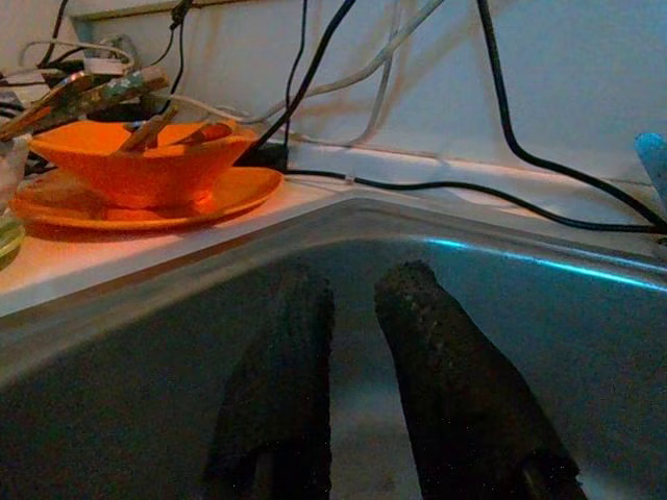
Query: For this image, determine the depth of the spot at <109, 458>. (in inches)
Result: 7.7 in
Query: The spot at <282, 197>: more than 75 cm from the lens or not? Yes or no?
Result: no
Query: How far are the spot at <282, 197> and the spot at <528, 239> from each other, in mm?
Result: 209 mm
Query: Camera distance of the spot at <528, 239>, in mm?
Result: 301 mm
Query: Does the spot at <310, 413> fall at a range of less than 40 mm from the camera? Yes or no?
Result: no
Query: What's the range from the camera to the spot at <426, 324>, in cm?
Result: 7.5 cm
